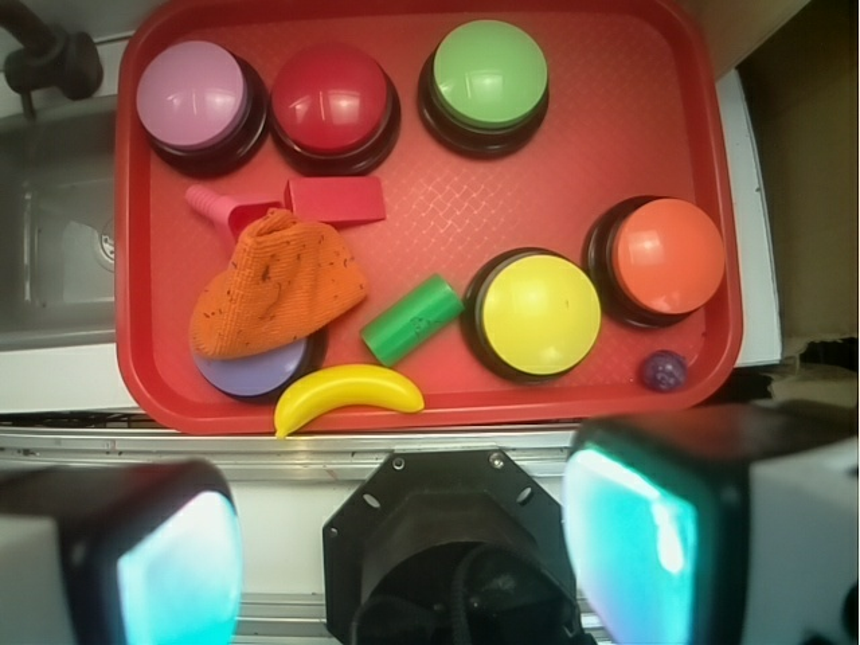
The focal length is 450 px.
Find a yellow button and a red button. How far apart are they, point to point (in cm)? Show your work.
Yellow button: pixel (542, 305), depth ~ 25.4 cm
Red button: pixel (329, 90), depth ~ 25.9 cm
Difference in the image plane ~ 17.9 cm
Depth difference = 25.9 - 25.4 = 0.5 cm
Distance = sqrt(difference in the image plane**2 + depth difference**2) = sqrt(17.9**2 + 0.5**2) = 17.9 cm
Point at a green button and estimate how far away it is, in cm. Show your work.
Pixel: (488, 66)
Opposite edges: (434, 74), (546, 74)
Size in the image = 546 - 434 = 112 px
Real size ~ 7.0 cm
Distance from the camera = focal length * real size / size in the image = 450 * 7.0 / 112 = 28.1 cm
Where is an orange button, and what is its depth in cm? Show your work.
Pixel: (667, 254)
Opposite edges: (669, 199), (669, 313)
Size in the image = 313 - 199 = 114 px
Real size ~ 6.9 cm
Distance from the camera = focal length * real size / size in the image = 450 * 6.9 / 114 = 27.2 cm
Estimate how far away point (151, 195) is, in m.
0.29
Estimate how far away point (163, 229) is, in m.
0.29
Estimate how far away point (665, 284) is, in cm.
26.1
